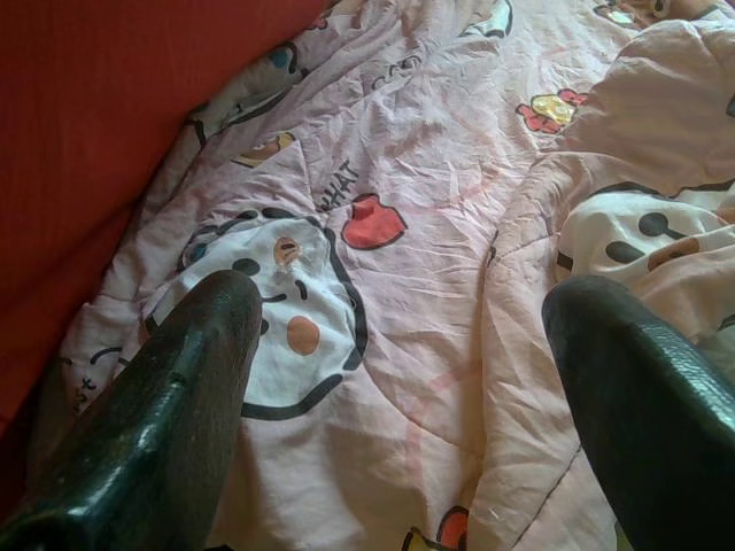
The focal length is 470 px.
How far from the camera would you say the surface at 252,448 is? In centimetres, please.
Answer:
29.6 centimetres
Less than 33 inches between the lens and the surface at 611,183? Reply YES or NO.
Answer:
YES
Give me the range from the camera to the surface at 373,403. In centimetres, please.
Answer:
31.4 centimetres
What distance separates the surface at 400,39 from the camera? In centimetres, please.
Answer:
60.7 centimetres
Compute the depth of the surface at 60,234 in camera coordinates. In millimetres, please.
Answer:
346 millimetres
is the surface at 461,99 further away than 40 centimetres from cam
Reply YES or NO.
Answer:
YES
